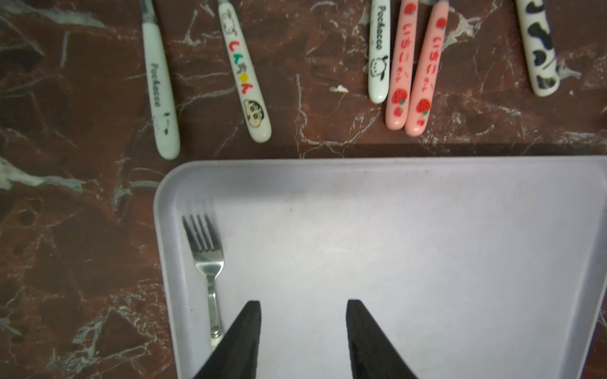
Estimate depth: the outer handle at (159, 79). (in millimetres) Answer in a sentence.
The distance from the camera to the outer handle at (159, 79) is 136 mm.
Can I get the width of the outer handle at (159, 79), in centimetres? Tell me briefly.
Width-wise, the outer handle at (159, 79) comes in at 1.4 cm.
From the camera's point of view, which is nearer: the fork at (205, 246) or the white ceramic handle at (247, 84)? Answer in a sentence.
Depth-wise, of the fork at (205, 246) and the white ceramic handle at (247, 84), the nearer is the white ceramic handle.
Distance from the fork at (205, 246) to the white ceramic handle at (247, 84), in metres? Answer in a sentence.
A straight line from the white ceramic handle at (247, 84) to the fork at (205, 246) would be 0.115 m long.
